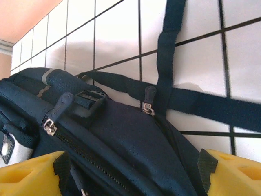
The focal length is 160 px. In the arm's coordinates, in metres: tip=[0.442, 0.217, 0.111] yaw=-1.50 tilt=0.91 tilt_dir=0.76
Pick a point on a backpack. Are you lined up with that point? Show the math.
Backpack: at (122, 139)
Where the gripper would land, going straight down: (188, 146)
Error right in the picture ~ -0.048 m
Error up in the picture ~ 0.008 m
Picture right, in the arm's axes = (cos(yaw), sin(yaw)) = (cos(-1.50), sin(-1.50)) = (0.071, -0.997)
Picture up, in the arm's axes = (-sin(yaw), cos(yaw)) = (0.997, 0.071)
Move = error right * picture right + error up * picture up = -0.048 * (0.071, -0.997) + 0.008 * (0.997, 0.071) = (0.005, 0.048) m
Goal = tip + move = (0.442, 0.217) + (0.005, 0.048) = (0.447, 0.265) m
Distance to move = sqrt(0.005**2 + 0.048**2) = 0.048 m
Lined up (within 0.02 m)? 0.048 >= 0.02, so no
